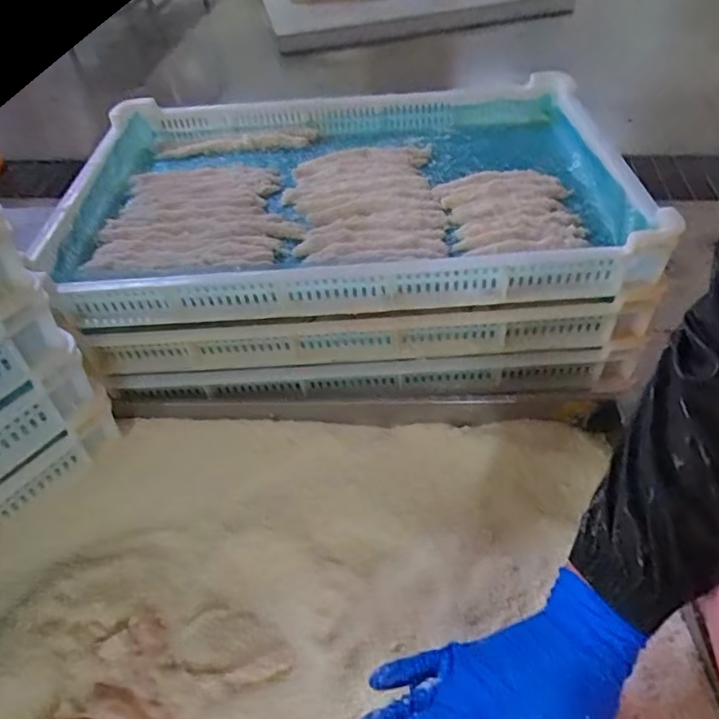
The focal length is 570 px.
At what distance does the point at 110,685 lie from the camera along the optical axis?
449 mm

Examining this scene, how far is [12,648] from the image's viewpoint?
1.561ft

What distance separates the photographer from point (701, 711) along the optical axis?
37.3 cm

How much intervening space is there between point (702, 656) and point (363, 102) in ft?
2.32

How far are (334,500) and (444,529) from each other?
11.0cm

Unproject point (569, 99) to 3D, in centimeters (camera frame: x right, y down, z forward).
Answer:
(27.0, -33.6, 74.0)

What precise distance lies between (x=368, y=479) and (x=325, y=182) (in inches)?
13.42

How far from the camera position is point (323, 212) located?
24.29 inches

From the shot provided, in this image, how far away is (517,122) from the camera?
0.77 meters

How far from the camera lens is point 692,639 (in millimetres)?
399

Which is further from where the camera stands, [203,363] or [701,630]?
[203,363]

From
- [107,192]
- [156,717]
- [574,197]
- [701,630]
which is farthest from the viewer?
[107,192]

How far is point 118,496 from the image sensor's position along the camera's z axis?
22.71 inches

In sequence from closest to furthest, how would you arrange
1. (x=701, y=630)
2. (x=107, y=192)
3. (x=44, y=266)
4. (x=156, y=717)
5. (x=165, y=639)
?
1. (x=701, y=630)
2. (x=156, y=717)
3. (x=165, y=639)
4. (x=44, y=266)
5. (x=107, y=192)

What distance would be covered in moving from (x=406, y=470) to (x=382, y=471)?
2.3 centimetres

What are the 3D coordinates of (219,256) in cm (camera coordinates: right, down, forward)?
(-13.9, -10.2, 56.9)

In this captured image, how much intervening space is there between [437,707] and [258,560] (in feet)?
0.73

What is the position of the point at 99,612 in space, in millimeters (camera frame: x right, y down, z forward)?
(-224, 218, 494)

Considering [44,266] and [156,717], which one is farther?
[44,266]

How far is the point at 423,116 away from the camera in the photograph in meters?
0.78

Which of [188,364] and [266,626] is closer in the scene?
[266,626]

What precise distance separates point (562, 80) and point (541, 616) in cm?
66.6

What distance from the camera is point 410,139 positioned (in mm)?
773
